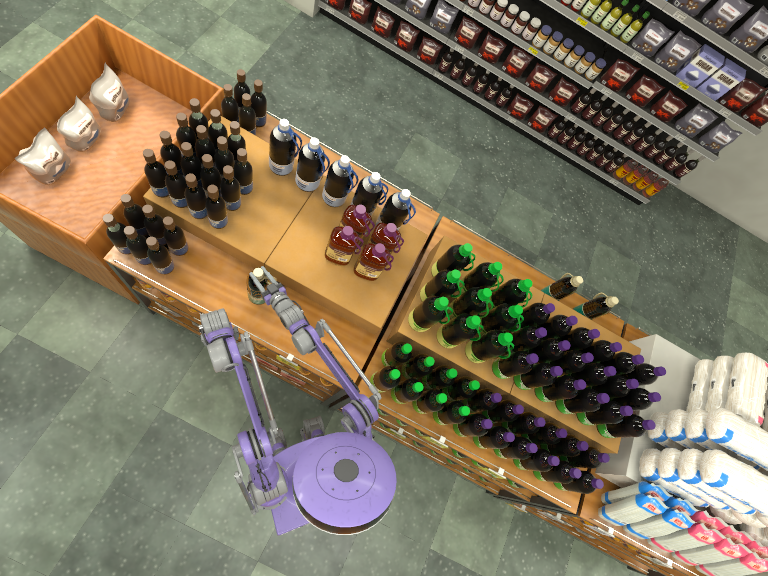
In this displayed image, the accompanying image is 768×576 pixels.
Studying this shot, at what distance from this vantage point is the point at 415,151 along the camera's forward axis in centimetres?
350.2

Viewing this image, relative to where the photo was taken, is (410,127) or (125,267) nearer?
(125,267)

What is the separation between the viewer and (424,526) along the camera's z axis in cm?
264.3

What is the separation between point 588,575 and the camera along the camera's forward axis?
279.4 cm

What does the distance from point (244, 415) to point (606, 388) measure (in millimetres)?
1901

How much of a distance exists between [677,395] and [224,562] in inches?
95.28

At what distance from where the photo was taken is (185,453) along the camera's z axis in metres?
2.45

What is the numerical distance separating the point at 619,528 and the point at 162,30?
13.775ft

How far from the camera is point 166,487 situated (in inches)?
93.72

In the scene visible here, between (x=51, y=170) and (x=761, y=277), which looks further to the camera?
(x=761, y=277)

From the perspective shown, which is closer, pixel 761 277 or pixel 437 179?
pixel 437 179

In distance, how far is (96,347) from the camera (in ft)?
8.23

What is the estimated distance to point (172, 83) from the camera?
2352mm

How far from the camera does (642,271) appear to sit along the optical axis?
369.8cm

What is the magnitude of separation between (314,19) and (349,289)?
281.5 centimetres

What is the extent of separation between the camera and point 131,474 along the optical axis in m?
2.36

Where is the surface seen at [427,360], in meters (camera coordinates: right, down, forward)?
(0.175, 0.292, 1.809)

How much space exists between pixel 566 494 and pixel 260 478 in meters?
1.41

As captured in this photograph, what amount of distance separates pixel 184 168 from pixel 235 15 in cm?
239.0

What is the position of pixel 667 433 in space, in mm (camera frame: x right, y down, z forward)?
(1203, 618, 1906)

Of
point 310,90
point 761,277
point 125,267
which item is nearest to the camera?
point 125,267

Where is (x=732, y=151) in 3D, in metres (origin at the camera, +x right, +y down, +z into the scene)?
(2.815, -1.103, 3.627)

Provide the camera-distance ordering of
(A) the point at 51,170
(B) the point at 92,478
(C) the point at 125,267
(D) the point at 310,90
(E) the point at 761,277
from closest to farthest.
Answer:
(C) the point at 125,267, (A) the point at 51,170, (B) the point at 92,478, (D) the point at 310,90, (E) the point at 761,277
